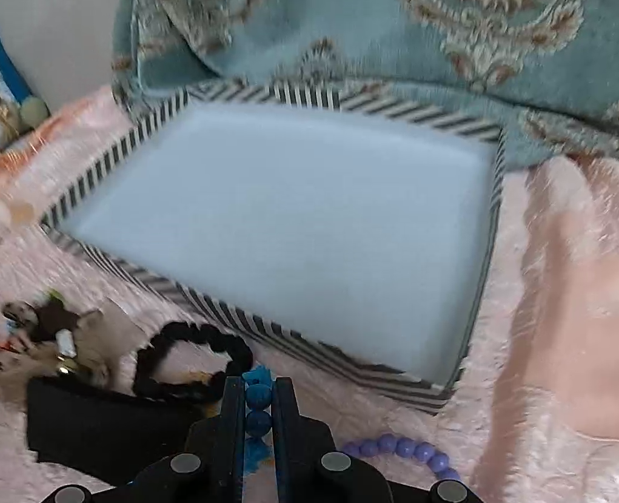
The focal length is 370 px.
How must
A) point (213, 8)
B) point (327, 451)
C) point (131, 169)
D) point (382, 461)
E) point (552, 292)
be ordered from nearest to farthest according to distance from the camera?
point (327, 451) < point (382, 461) < point (552, 292) < point (131, 169) < point (213, 8)

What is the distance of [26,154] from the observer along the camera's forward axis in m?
0.467

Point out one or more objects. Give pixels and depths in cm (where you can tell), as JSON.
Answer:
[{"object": "purple bead bracelet", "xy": [404, 450]}, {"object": "blue bead bracelet", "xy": [258, 400]}, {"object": "black scrunchie", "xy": [185, 349], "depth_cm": 20.4}]

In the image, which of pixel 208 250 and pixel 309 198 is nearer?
pixel 208 250

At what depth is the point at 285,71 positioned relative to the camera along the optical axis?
38.7cm

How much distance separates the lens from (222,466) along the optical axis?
0.069 metres

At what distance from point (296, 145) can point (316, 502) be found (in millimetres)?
298

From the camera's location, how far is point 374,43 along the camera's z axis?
338mm

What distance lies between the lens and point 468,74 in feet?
1.039

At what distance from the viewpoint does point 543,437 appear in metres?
0.131

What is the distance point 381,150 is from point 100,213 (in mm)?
255

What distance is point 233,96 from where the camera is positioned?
35.2 cm

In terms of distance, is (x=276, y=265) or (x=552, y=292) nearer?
(x=552, y=292)

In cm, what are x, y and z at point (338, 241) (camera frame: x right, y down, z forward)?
(1.9, -0.6, 24.4)

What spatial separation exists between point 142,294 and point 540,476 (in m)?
0.258

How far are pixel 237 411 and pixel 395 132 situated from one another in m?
0.281

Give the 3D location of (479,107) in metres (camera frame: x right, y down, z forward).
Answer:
(0.171, -0.143, 0.322)

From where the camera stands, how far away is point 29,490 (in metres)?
0.137
